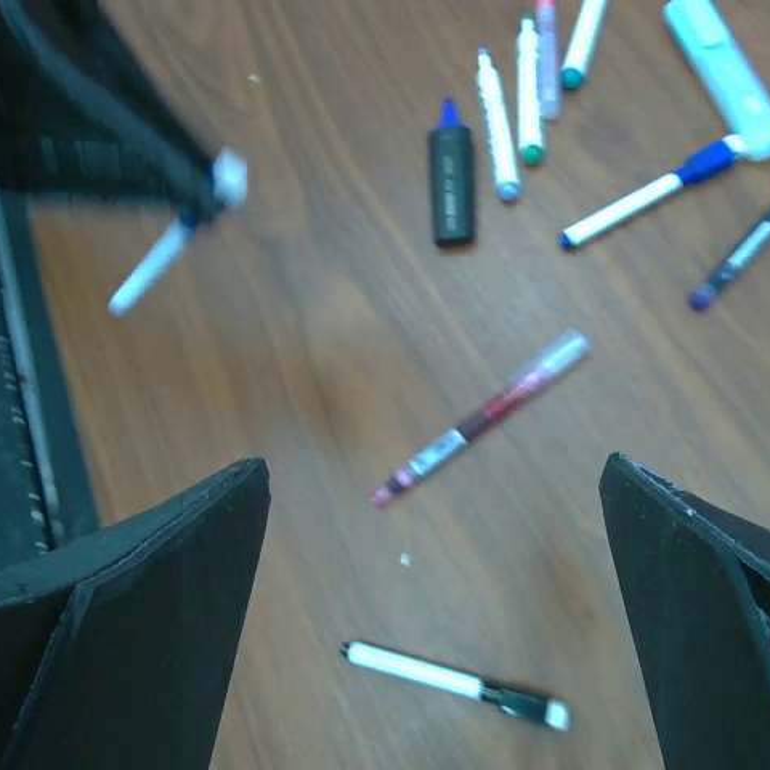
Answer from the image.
The span of the dark-bodied highlighter seen at [449, 143] from edge to edge is 25 mm.
distance from the dark-bodied highlighter seen at [449, 143] to the thin white pen seen at [488, 81] is roughly 56 mm
The estimated depth of the dark-bodied highlighter seen at [449, 143] from the camera is 373 mm.
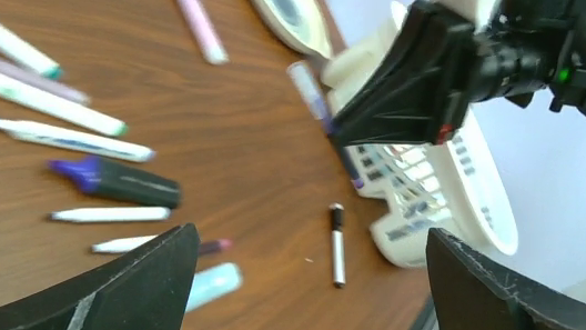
The span of the dark highlighter from edge to edge is 25 mm.
distance from the dark highlighter seen at [101, 177] to the teal marker seen at [44, 68] is roughly 86 mm
The estimated depth of the dark highlighter from the camera is 288 mm.
